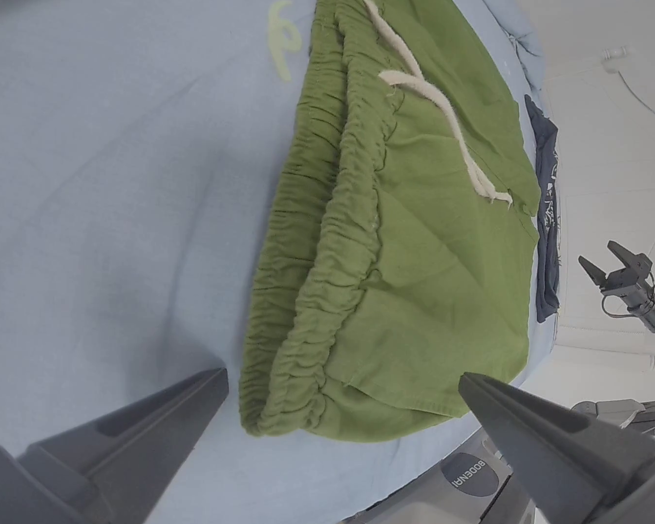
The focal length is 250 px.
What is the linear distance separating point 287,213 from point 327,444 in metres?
0.121

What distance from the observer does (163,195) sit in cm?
7.7

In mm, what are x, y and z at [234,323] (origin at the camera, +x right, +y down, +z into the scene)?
(-36, 24, 94)

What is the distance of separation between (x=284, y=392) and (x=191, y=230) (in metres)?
0.066

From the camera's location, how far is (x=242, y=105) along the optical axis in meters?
0.091

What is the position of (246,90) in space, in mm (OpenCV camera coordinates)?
(-35, -72, 92)

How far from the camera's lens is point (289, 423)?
0.281 feet

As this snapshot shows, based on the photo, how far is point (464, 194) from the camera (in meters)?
0.132

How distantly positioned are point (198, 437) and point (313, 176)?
10.7 centimetres

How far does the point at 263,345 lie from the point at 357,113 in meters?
0.101

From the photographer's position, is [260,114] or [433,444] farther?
[433,444]

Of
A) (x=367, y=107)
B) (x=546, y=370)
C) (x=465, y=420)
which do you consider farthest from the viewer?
(x=546, y=370)

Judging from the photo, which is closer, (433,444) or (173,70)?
(173,70)

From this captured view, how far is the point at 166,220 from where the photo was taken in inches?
3.07

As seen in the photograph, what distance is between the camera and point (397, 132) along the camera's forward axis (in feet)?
0.356

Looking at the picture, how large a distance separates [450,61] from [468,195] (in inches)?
5.50

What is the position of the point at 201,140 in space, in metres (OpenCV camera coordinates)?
(-0.047, -0.045, 0.083)

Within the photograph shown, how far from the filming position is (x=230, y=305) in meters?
0.093

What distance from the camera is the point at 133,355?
7.1 centimetres

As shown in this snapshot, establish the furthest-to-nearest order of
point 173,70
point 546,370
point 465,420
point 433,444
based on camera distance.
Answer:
point 546,370 > point 465,420 > point 433,444 > point 173,70

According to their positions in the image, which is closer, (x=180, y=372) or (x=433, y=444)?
(x=180, y=372)

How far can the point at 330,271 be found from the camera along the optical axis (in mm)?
90

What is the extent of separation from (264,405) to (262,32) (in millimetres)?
162
